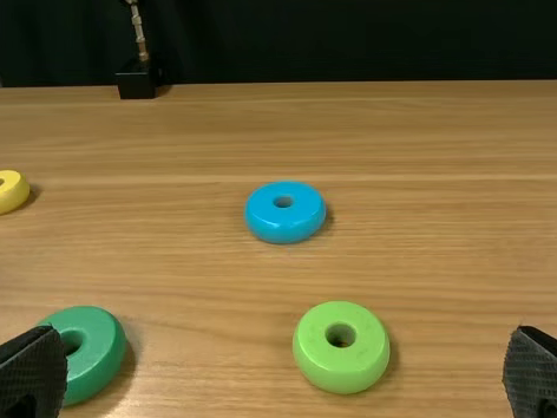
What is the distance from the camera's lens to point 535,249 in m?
0.332

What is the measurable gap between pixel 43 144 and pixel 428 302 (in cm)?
42.2

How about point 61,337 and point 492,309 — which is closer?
point 61,337

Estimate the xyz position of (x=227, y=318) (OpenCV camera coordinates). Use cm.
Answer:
(-3.2, 6.9, 29.5)

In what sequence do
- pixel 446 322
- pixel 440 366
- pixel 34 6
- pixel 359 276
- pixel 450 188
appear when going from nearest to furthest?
pixel 440 366 < pixel 446 322 < pixel 359 276 < pixel 450 188 < pixel 34 6

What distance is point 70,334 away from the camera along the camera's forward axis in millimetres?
265

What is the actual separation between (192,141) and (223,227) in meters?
0.152

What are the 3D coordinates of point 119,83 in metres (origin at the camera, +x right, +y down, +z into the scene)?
(-0.201, -0.159, 0.572)

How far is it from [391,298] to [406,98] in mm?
325

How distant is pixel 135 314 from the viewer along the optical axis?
300 mm

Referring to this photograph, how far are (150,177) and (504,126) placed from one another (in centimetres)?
37.1

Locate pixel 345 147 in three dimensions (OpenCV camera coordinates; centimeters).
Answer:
(6.7, -6.3, 46.2)

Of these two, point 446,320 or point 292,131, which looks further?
point 292,131

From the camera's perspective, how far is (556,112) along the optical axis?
0.505 m

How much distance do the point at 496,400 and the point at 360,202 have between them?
184 millimetres

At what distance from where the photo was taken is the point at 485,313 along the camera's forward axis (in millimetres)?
289

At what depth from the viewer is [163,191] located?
0.411 metres

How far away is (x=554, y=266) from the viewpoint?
31.9 cm

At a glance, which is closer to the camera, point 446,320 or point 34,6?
point 446,320

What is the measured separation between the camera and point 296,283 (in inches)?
12.45

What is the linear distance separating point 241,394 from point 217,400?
13 mm

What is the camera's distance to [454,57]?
657mm

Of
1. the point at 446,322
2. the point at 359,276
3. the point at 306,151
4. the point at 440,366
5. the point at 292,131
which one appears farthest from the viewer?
the point at 292,131
